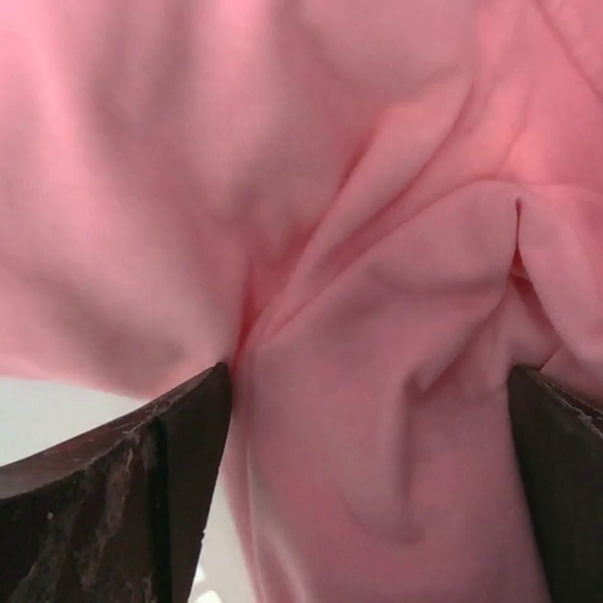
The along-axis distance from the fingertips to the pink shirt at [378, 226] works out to 0.026 meters.
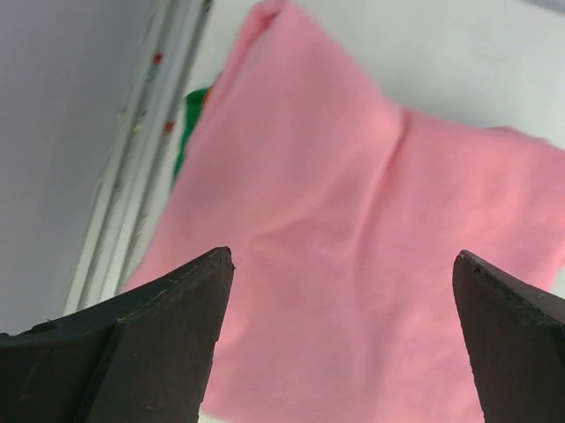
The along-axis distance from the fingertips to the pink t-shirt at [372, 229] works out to 0.056 meters.
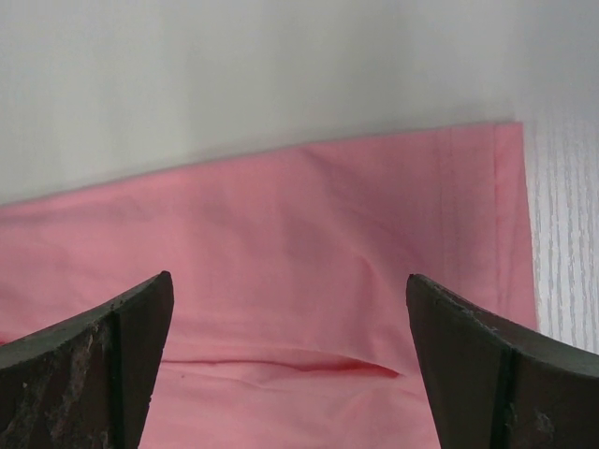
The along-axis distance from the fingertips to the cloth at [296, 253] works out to 0.051 meters.
